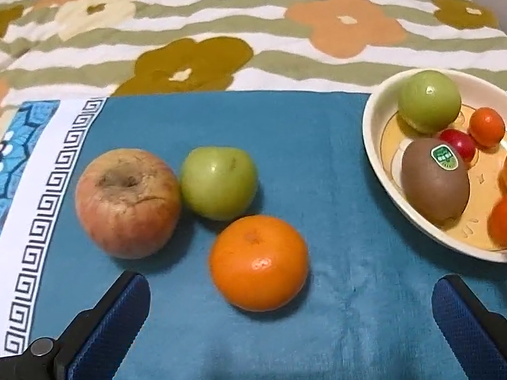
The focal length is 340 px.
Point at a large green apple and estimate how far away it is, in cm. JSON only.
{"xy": [219, 178], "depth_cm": 20.9}
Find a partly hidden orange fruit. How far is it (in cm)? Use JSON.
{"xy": [259, 263], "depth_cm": 17.7}
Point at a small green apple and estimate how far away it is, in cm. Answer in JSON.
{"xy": [428, 95], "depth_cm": 25.7}
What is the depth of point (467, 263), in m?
0.222
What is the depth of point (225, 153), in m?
0.216
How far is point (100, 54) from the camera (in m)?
0.678
